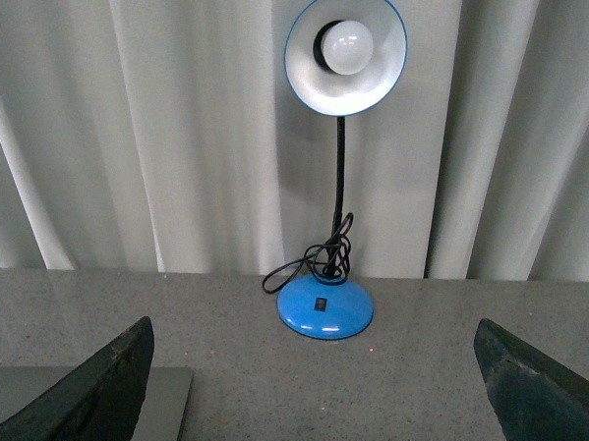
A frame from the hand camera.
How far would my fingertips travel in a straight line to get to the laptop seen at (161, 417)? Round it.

0.37 metres.

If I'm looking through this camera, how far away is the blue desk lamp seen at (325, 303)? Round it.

0.53 metres.

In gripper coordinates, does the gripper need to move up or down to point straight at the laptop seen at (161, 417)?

Down.

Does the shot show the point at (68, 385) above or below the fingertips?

Below.

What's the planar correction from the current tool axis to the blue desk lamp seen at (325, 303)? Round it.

Right by 0.06 metres, down by 0.27 metres.

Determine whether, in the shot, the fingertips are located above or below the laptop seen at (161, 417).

Above.

